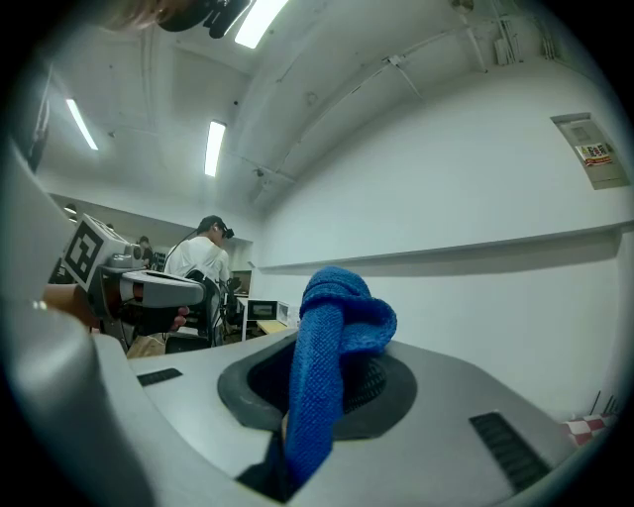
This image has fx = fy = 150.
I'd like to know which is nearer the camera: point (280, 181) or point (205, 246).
point (205, 246)
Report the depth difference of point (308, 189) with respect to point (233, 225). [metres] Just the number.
-1.04
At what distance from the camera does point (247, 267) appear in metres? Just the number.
3.74
